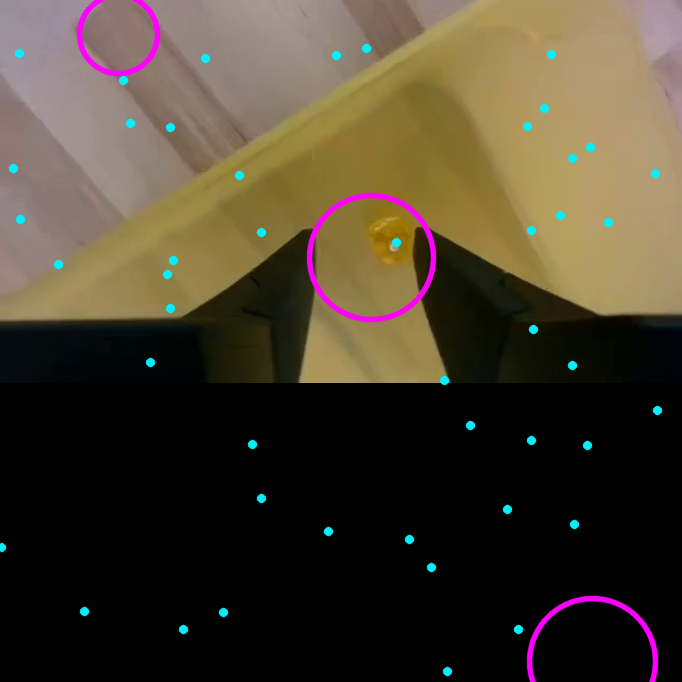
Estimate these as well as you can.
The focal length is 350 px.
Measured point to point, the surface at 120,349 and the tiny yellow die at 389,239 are 11.1 cm apart.
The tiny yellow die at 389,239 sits 13.8 cm from the camera.
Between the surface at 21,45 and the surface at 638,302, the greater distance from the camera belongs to the surface at 638,302.
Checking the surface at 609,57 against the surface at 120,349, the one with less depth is the surface at 120,349.
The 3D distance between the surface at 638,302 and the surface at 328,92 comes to 16.1 cm.
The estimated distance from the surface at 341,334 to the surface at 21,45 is 16.0 cm.
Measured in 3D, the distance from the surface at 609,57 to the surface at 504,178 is 6.0 cm.
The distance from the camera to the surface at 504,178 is 13.7 cm.
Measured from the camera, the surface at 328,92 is 12.9 cm away.
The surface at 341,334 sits 14.5 cm from the camera.
